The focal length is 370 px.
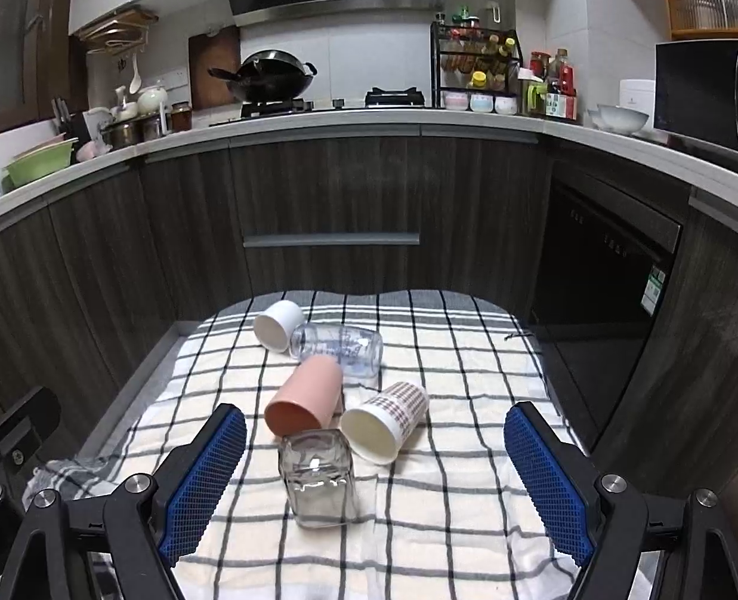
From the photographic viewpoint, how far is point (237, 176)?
1102 mm

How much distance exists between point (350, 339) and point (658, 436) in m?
0.575

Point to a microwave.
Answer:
(728, 98)

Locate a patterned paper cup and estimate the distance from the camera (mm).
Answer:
(385, 423), 360 mm

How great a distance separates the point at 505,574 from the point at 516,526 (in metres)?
0.055

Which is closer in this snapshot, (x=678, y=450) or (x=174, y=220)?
(x=678, y=450)

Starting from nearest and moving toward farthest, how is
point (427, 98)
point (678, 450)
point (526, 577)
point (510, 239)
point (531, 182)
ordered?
1. point (526, 577)
2. point (678, 450)
3. point (531, 182)
4. point (510, 239)
5. point (427, 98)

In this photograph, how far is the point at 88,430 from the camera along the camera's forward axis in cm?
84.8

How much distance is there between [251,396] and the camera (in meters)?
0.491

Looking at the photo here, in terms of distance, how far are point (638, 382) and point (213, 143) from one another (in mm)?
1316

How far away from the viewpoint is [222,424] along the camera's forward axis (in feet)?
0.322

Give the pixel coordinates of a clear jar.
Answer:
[340,350]

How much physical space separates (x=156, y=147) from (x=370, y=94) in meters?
0.771

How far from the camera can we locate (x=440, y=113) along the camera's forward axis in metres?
0.951

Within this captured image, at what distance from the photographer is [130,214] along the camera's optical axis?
1.083 m

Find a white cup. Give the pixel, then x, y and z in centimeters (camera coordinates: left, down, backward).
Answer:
(278,325), at (13.8, 3.8, -55.1)

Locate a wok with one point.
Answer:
[268, 74]

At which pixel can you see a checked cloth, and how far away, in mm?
[429, 525], 316 mm

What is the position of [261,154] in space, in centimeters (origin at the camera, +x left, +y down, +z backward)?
(33.9, -45.9, -106.2)

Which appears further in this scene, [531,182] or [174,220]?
[174,220]

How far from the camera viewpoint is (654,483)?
0.455 metres

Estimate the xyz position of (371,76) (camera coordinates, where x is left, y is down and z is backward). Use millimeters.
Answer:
(-6, -982, -1402)

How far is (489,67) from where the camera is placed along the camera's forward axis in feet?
3.948
